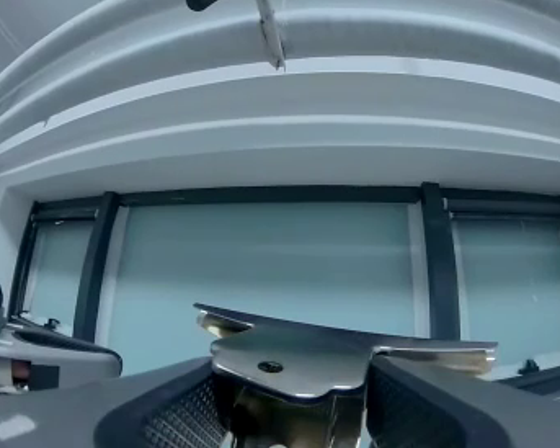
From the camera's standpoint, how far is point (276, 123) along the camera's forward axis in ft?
2.841

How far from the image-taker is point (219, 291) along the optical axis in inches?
40.53

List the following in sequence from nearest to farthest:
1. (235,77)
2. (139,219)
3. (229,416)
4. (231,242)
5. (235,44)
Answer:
(229,416), (235,44), (235,77), (231,242), (139,219)

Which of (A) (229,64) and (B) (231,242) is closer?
(A) (229,64)

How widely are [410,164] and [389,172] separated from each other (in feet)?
0.302

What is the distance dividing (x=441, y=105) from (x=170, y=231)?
1306 mm

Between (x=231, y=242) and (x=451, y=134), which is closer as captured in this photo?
(x=451, y=134)

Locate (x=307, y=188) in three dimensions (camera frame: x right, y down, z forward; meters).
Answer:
(0.119, -0.154, 1.061)

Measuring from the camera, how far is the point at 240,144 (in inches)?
33.86

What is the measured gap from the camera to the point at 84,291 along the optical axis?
1.064 metres

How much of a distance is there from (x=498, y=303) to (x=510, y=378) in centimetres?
31.8

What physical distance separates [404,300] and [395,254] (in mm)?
192

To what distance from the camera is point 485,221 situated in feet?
2.898

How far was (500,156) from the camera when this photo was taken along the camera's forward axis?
667mm

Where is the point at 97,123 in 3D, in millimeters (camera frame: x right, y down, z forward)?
(-878, -484, 1012)

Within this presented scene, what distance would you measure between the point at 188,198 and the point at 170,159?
0.899ft

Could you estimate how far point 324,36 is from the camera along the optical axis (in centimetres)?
62.3

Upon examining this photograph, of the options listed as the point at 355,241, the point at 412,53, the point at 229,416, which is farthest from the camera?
the point at 355,241

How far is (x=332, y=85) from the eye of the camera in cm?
79.9

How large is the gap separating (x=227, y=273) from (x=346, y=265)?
51.1cm

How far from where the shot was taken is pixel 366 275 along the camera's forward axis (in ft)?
3.080

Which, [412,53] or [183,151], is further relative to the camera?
[183,151]

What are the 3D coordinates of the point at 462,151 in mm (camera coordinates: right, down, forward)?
(616, -259, 694)
